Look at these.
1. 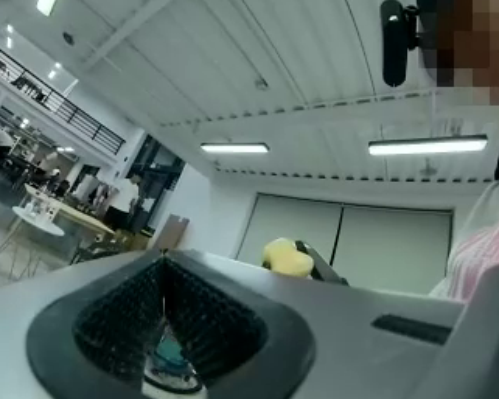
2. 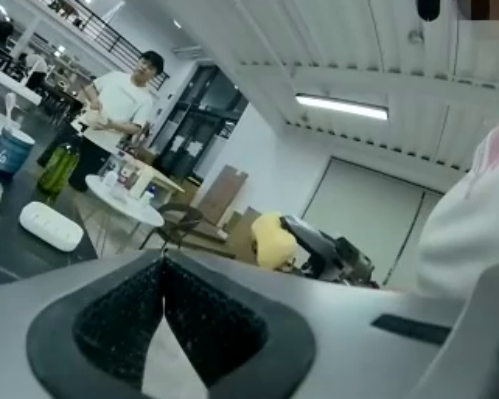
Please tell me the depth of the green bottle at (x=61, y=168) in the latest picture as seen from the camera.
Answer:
1.3 ft
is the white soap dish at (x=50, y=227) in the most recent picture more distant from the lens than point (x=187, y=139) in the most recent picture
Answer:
no
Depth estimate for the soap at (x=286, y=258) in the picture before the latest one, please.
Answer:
1.0 ft
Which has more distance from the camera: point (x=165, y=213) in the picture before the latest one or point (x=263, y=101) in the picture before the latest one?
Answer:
point (x=165, y=213) in the picture before the latest one
